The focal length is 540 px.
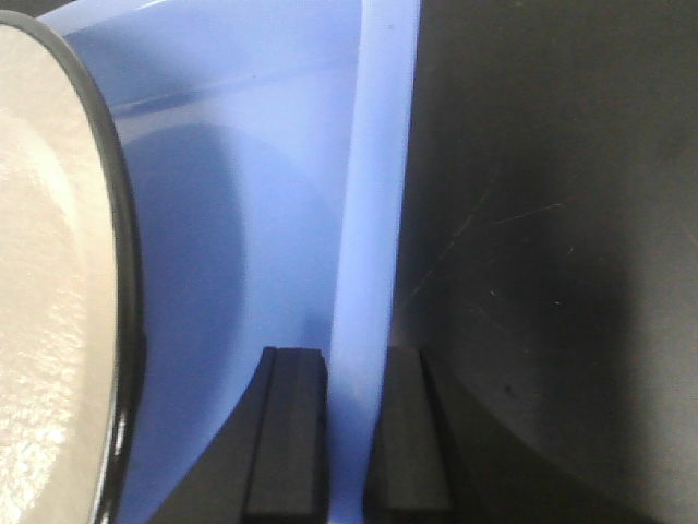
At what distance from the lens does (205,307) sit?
0.635 feet

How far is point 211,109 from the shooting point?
0.690 ft

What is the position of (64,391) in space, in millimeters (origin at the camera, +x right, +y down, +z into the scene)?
(-77, 40, 147)

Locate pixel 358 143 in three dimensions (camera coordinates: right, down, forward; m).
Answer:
(0.002, -0.021, 0.110)

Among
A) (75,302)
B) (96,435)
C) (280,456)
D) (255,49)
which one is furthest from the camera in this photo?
(255,49)

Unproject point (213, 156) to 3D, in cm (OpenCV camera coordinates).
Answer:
(-5.2, -3.4, 20.8)

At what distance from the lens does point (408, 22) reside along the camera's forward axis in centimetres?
11.8

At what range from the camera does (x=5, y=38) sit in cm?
15.4

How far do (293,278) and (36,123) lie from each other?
0.089 metres

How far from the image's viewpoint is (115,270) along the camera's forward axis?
4.43 inches

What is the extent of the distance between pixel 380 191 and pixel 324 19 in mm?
94

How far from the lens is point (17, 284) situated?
0.170 m

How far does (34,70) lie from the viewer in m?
0.147

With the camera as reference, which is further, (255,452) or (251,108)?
(251,108)

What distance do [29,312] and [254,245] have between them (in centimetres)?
7.2

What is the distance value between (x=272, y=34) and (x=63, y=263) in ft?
0.325

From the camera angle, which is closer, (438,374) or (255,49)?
(438,374)

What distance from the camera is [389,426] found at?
82mm

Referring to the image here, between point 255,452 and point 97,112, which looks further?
point 97,112

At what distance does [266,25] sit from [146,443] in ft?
0.471

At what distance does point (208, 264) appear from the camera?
19.8 centimetres

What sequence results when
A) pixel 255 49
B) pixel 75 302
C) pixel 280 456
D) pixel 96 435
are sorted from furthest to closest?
pixel 255 49 → pixel 75 302 → pixel 96 435 → pixel 280 456

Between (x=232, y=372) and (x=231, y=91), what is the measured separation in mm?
104
